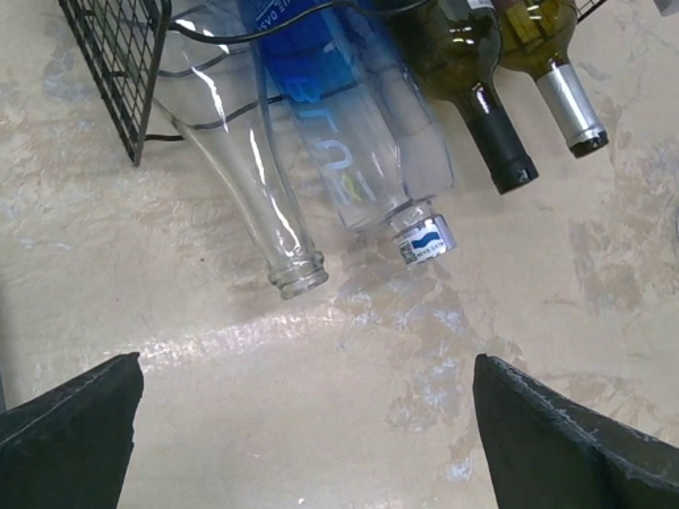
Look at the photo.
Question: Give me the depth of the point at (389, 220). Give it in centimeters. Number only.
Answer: 33.7

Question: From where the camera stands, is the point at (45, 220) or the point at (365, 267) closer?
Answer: point at (45, 220)

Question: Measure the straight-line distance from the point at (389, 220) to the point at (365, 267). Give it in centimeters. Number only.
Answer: 5.7

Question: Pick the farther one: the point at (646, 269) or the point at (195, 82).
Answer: point at (646, 269)

